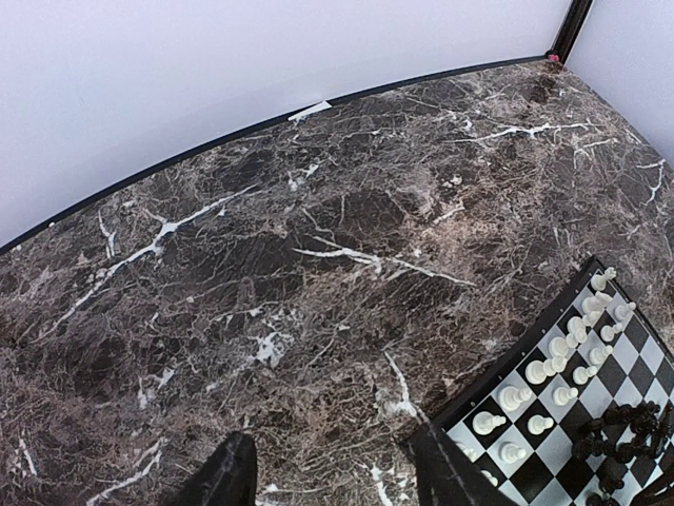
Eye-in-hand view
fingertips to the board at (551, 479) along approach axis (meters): 0.06
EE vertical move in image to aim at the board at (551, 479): down
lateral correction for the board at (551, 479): right
